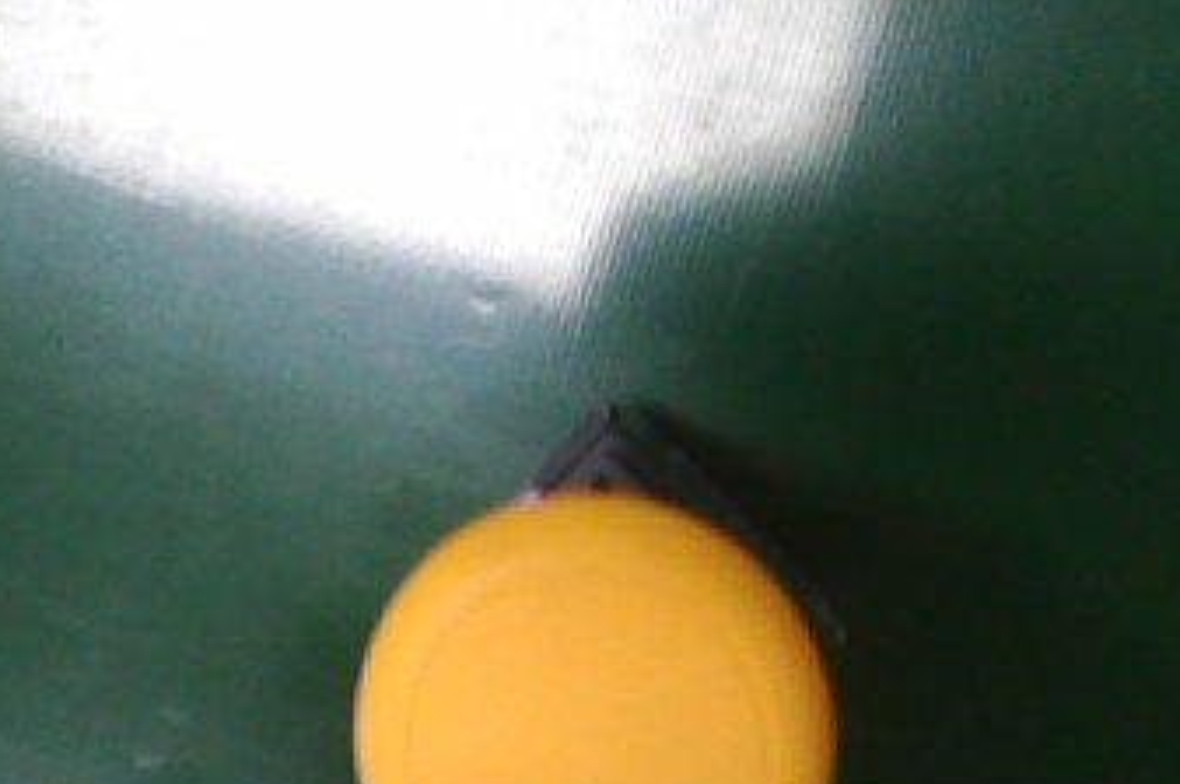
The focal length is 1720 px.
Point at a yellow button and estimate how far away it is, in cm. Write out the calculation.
Position in the image: (590, 708)
Opposite edges: (355, 738), (831, 738)
Span in the image = 831 - 355 = 476 px
True span ≈ 3.9 cm
Distance from the camera = focal length * true span / span in the image = 1720 * 3.9 / 476 = 14.1 cm
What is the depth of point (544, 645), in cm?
13.8
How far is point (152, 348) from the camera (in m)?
0.216
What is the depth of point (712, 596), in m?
0.136
